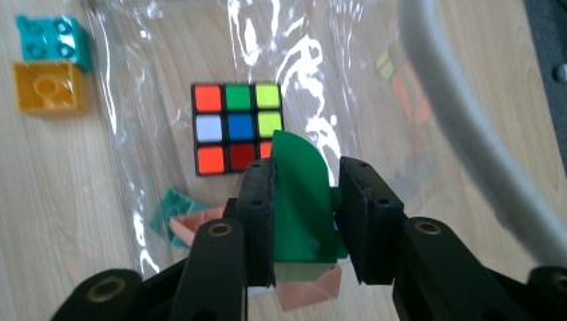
Question: Towing the green block at (301, 201) and the colour cube at (238, 126) away from the lens together, is the colour cube at (238, 126) the trailing one?
A) no
B) yes
Answer: A)

Question: A list sorted from nearest to farthest from the camera puts the green block at (301, 201) before the colour cube at (238, 126). Is that order correct or wrong?
A) wrong
B) correct
Answer: B)

